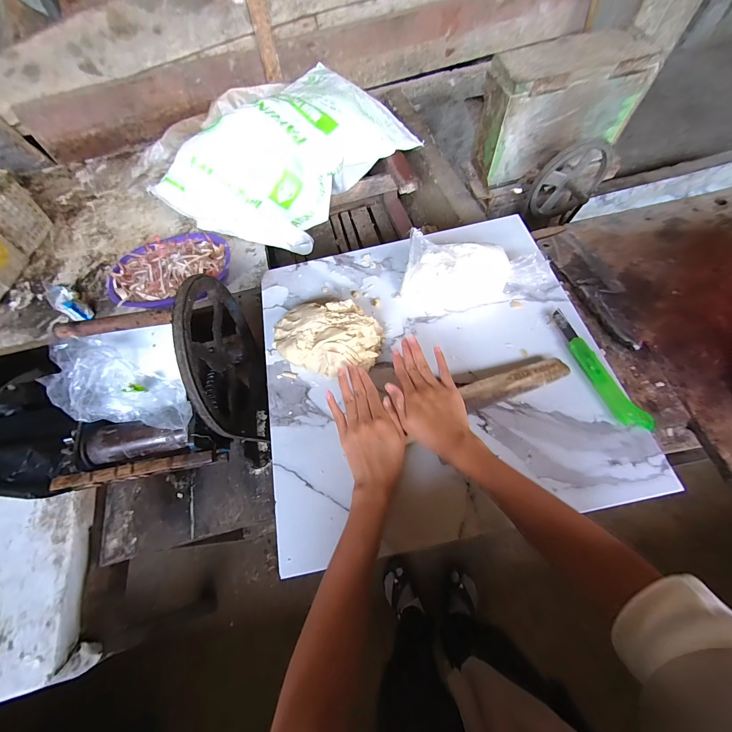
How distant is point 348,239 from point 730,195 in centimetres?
92.3

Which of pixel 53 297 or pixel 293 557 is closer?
pixel 293 557

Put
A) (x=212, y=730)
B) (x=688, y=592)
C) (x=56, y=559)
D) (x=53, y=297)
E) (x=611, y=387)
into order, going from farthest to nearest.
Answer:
(x=212, y=730) > (x=53, y=297) > (x=56, y=559) > (x=611, y=387) > (x=688, y=592)

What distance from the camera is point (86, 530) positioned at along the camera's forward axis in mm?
675

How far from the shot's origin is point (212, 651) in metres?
1.034

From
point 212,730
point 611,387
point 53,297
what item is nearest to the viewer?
point 611,387

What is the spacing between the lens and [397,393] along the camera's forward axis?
416 mm

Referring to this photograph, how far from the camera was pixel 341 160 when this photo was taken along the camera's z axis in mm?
890

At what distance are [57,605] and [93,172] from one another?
130.5 cm

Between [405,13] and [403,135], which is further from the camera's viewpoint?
[405,13]

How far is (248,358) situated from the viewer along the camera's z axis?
629 millimetres

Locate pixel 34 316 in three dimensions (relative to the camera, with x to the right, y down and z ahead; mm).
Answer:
(-890, -133, 870)

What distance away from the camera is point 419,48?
1235mm

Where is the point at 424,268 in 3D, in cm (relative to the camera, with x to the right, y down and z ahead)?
(9.1, -15.1, 50.3)

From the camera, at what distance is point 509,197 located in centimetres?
89.2

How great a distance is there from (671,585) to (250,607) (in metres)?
1.255

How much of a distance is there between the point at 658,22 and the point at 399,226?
1211 millimetres

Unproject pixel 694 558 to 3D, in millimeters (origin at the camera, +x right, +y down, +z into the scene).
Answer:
(1137, 666, 1124)

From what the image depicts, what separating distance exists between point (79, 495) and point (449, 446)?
2.642 feet

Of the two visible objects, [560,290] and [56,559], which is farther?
[56,559]

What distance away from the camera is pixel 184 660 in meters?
0.991

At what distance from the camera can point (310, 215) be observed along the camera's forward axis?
91.2cm

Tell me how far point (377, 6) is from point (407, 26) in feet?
0.429
